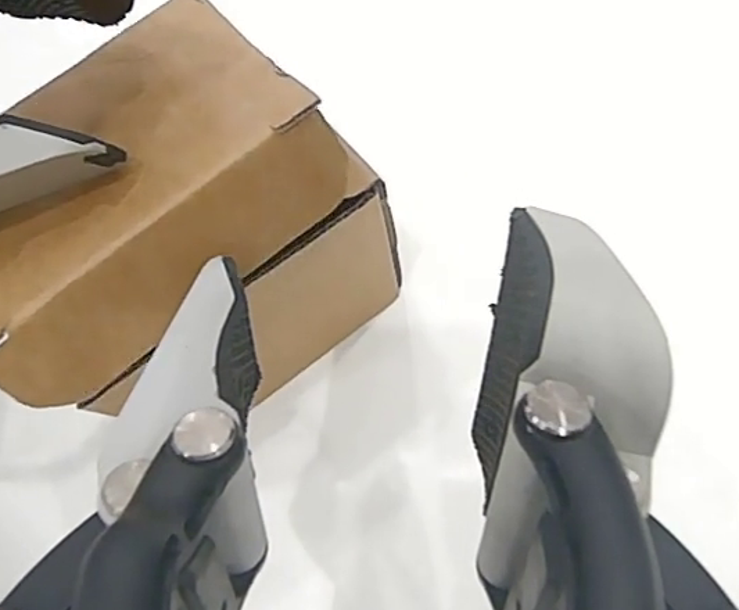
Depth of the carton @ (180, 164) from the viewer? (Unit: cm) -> Roughly 14.4 cm
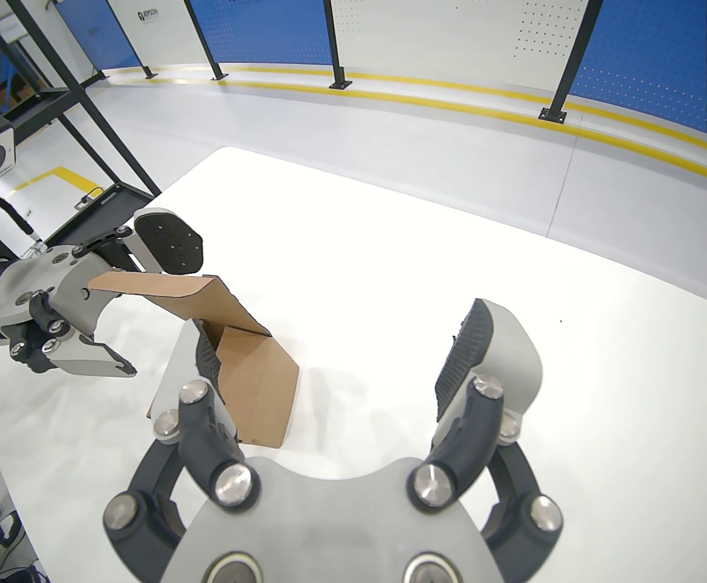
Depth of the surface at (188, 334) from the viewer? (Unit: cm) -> Roughly 10.7 cm
